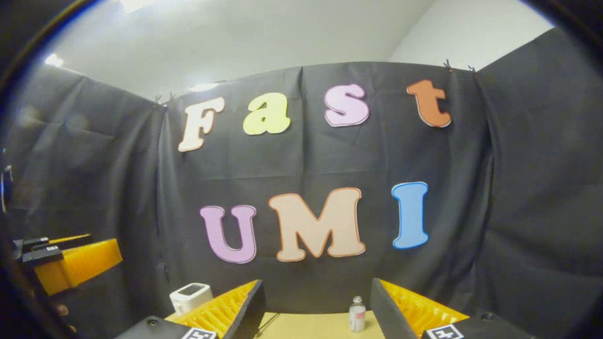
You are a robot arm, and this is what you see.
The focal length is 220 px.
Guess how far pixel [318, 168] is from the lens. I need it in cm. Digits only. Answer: 84.8
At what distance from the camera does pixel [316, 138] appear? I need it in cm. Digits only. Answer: 87.1
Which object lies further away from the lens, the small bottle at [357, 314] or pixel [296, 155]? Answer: pixel [296, 155]
